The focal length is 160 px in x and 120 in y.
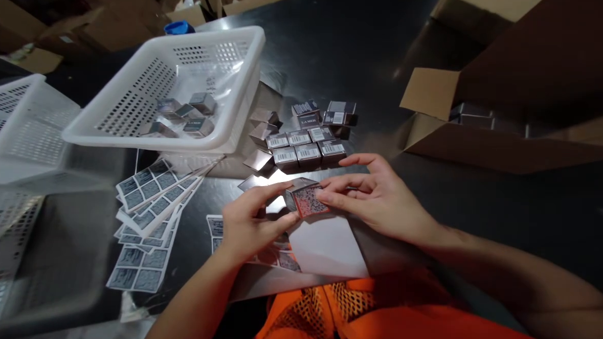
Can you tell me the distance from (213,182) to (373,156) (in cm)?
30.9

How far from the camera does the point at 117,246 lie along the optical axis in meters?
0.293

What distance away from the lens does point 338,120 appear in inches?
12.05

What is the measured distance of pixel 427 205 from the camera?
31.2 centimetres

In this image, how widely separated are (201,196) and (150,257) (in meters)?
0.163

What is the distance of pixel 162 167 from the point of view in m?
0.351

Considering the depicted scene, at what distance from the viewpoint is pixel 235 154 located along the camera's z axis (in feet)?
1.172

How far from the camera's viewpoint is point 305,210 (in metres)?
0.194

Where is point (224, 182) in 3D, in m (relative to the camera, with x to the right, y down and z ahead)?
(-0.164, 0.035, 0.327)

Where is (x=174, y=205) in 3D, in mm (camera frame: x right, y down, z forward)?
(-263, 99, 310)

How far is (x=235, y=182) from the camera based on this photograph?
0.325m

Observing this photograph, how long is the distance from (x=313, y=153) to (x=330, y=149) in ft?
0.102

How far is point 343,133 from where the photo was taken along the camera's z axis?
0.347 metres

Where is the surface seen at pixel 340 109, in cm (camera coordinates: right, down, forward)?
(7.5, -15.6, 32.3)

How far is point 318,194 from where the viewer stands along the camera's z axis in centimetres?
18.7

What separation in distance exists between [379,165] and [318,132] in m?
0.154

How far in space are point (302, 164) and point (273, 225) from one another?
0.561ft
